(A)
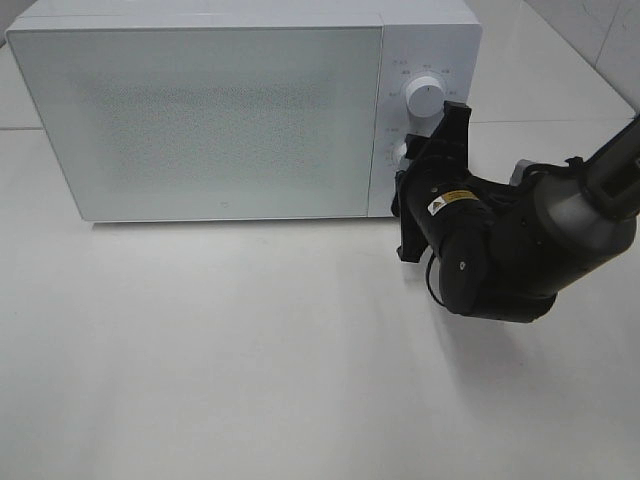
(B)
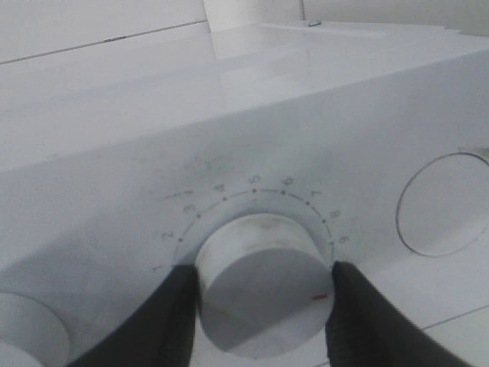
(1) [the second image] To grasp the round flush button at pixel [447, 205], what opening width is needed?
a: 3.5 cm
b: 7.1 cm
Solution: a
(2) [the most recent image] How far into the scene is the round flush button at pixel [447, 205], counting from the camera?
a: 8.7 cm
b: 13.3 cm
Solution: b
